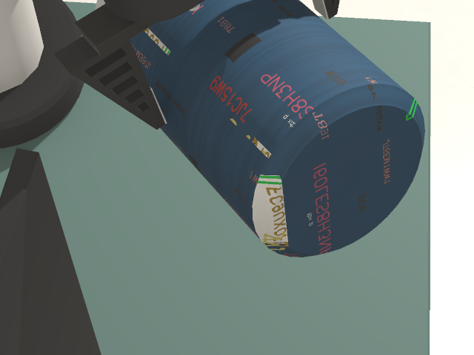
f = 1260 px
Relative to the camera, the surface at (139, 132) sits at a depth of 95 centimetres.
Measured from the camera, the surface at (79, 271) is 90 centimetres away.
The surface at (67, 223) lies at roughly 92 centimetres from the camera.
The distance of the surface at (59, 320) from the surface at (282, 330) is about 38 centimetres.
